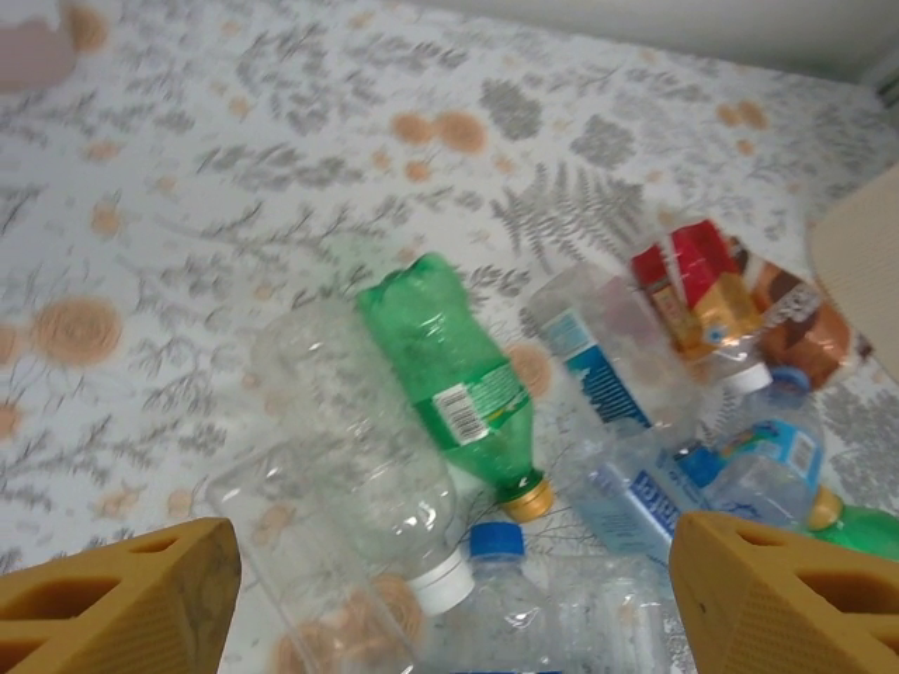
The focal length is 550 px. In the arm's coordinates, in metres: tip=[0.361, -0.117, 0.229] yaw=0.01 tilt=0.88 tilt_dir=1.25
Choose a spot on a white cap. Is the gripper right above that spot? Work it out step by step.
White cap: pixel (443, 584)
Going straight down, the gripper lands at: (304, 554)
Gap right in the picture ≈ 0.061 m
Gap up in the picture ≈ -0.015 m
Picture right, in the arm's axes = (cos(yaw), sin(yaw)) = (cos(0.01), sin(0.01)) = (1.000, 0.010)
Picture up, in the arm's axes = (-sin(yaw), cos(yaw)) = (-0.010, 1.000)
Move = gap right × picture right + gap up × picture up = 0.061 × (1.000, 0.010) + (-0.015) × (-0.010, 1.000) = (0.061, -0.014) m
New position = tip + move = (0.361, -0.117) + (0.061, -0.014) = (0.422, -0.131) m
Length of the move = √(0.061² + (-0.014)²) = 0.063 m
Lined up (within 0.02 m)? 0.063 ≥ 0.02, so no
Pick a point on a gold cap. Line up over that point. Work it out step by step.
Gold cap: pixel (530, 500)
Going straight down, the gripper lands at: (304, 554)
Gap right in the picture ≈ 0.119 m
Gap up in the picture ≈ 0.027 m
Picture right, in the arm's axes = (cos(yaw), sin(yaw)) = (cos(0.01), sin(0.01)) = (1.000, 0.010)
Picture up, in the arm's axes = (-sin(yaw), cos(yaw)) = (-0.010, 1.000)
Move = gap right × picture right + gap up × picture up = 0.119 × (1.000, 0.010) + 0.027 × (-0.010, 1.000) = (0.119, 0.028) m
New position = tip + move = (0.361, -0.117) + (0.119, 0.028) = (0.480, -0.089) m
Length of the move = √(0.119² + 0.028²) = 0.122 m
Lined up to begin with (within 0.02 m)? 0.122 ≥ 0.02, so no
